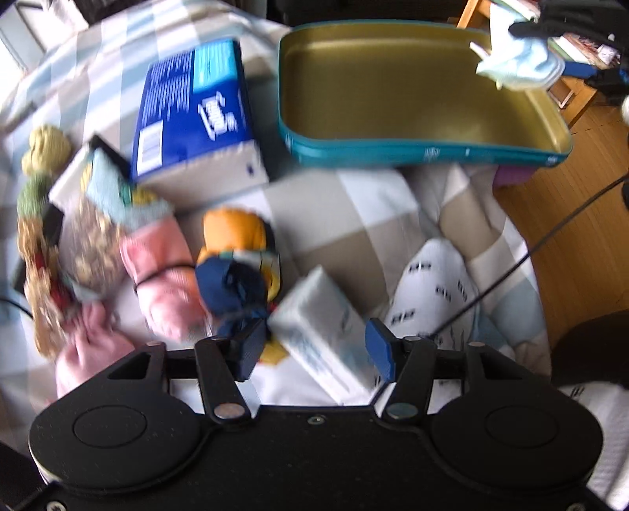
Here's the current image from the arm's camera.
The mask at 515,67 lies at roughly 0.152 m from the camera.
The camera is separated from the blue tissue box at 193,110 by 0.181 m.
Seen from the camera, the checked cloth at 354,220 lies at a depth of 0.226 m.
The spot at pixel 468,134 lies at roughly 0.237 m from the camera.
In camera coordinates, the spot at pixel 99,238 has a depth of 0.161 m.
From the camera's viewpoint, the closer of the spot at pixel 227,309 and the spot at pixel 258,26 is the spot at pixel 227,309.
